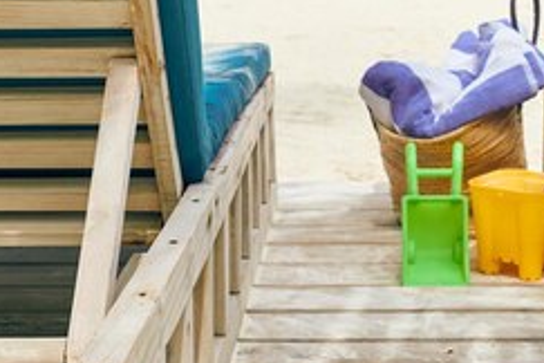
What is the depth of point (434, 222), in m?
3.479
